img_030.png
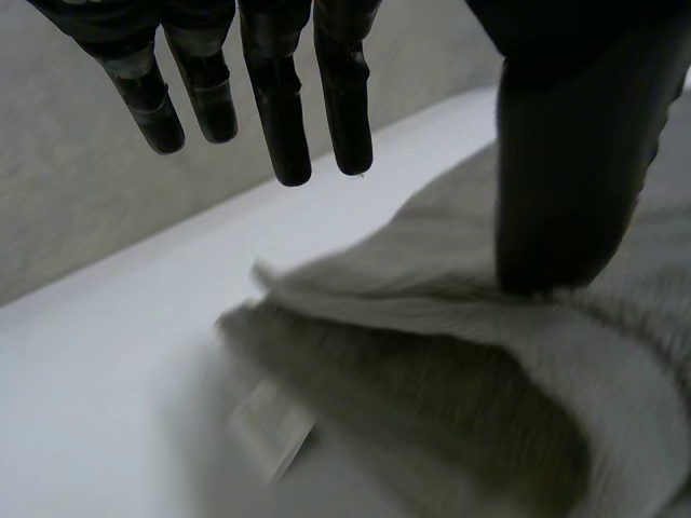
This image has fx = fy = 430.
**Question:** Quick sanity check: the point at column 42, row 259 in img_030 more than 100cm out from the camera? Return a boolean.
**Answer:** false

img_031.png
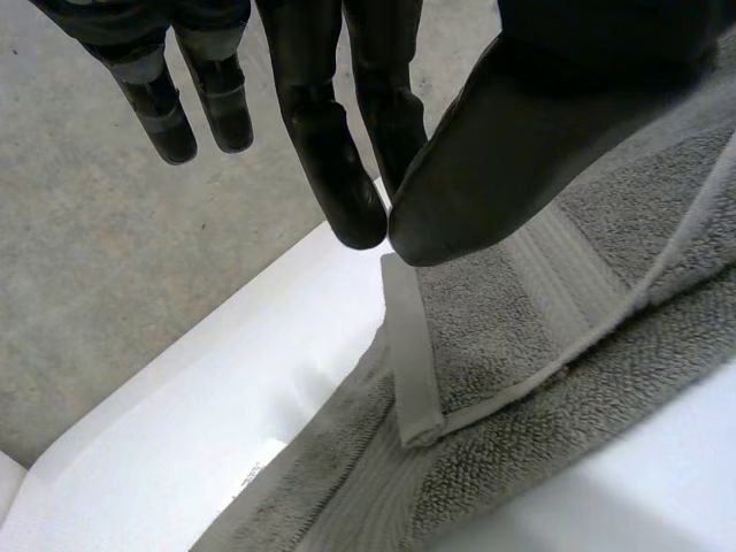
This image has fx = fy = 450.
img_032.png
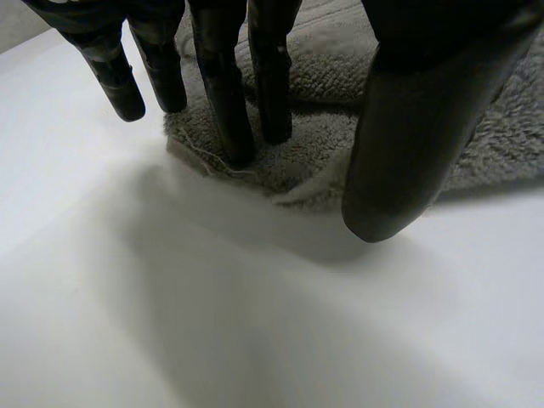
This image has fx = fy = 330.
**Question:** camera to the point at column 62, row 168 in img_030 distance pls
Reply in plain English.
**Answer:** The camera sees the point at column 62, row 168 in img_030 at a depth of 54.4cm.

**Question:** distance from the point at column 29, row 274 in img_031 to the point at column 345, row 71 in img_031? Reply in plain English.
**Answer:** The real-world distance between the point at column 29, row 274 in img_031 and the point at column 345, row 71 in img_031 is approximately 50.3cm.

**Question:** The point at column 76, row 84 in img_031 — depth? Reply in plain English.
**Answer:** The camera sees the point at column 76, row 84 in img_031 at a depth of 53.5cm.

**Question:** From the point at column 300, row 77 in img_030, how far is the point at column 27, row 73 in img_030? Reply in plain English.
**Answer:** The 3D distance between the point at column 300, row 77 in img_030 and the point at column 27, row 73 in img_030 comes to 38.4cm.

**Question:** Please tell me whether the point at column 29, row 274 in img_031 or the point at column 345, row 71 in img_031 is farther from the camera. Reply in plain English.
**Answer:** Of the point at column 29, row 274 in img_031 and the point at column 345, row 71 in img_031, the more distant from the viewpoint is the point at column 345, row 71 in img_031.

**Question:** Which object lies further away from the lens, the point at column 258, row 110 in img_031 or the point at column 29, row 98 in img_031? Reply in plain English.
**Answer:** Looking at the point at column 258, row 110 in img_031 and the point at column 29, row 98 in img_031, the one further back is the point at column 258, row 110 in img_031.

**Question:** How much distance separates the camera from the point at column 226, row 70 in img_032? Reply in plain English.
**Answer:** The point at column 226, row 70 in img_032 sits 14.3cm from the camera.

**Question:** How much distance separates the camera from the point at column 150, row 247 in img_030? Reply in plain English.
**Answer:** As far as I can tell, the point at column 150, row 247 in img_030 is 55.3cm from the camera.

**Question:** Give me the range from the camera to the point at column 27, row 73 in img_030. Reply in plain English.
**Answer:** The camera's distance to the point at column 27, row 73 in img_030 comes out to 51.1cm.

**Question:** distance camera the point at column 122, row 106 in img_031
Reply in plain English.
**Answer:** The estimated depth of the point at column 122, row 106 in img_031 from the camera is 55.8cm.

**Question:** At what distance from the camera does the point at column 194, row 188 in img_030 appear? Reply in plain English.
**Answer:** In camera coordinates, the point at column 194, row 188 in img_030 has a depth of 64.7cm.

